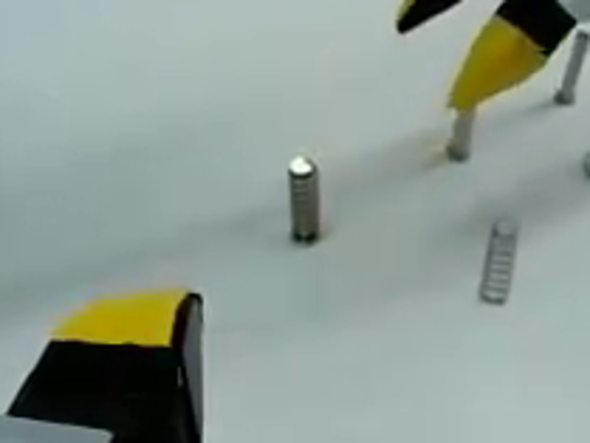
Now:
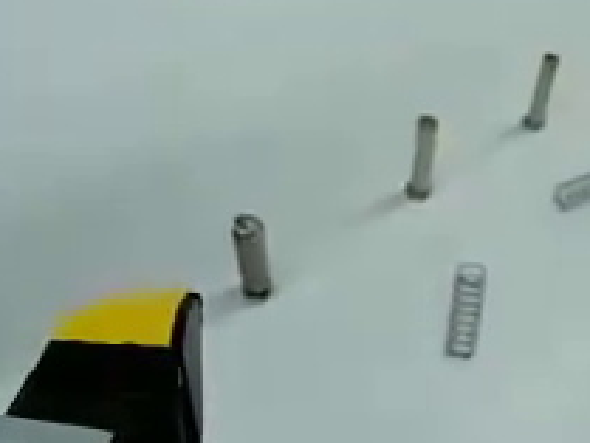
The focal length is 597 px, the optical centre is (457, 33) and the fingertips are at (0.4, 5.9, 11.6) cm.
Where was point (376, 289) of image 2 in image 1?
[416, 239]
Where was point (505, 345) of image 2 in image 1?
[535, 300]
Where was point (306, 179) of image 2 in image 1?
[350, 136]
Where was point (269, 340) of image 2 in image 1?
[314, 282]
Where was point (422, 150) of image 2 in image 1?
[461, 118]
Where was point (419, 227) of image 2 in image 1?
[456, 186]
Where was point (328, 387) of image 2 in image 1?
[368, 329]
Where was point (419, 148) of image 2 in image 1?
[458, 115]
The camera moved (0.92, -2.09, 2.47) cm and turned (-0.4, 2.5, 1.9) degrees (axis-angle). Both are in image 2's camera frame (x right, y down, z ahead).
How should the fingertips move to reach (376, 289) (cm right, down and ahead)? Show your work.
In image 1: (416, 239)
Lens distortion: too large to triangulate
Depth by eye ~ 29.1 cm
Right of the camera ~ -4.2 cm
Down from the camera ~ 13.4 cm
From the fingertips = (right, down, depth) - fingertips = (-4.2, 13.4, 29.1) - (0.4, 5.9, 11.6) = (-4.6, 7.5, 17.5) cm
Would the fingertips close on that exact spot? no
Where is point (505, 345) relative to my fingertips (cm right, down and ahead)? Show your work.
In image 1: (535, 300)
Lens distortion: too large to triangulate
Depth by eye ~ 27.1 cm
Right of the camera ~ 2.4 cm
Down from the camera ~ 15.7 cm
From the fingertips = (right, down, depth) - fingertips = (2.4, 15.7, 27.1) - (0.4, 5.9, 11.6) = (2.0, 9.8, 15.5) cm
Would the fingertips close on that exact spot? no
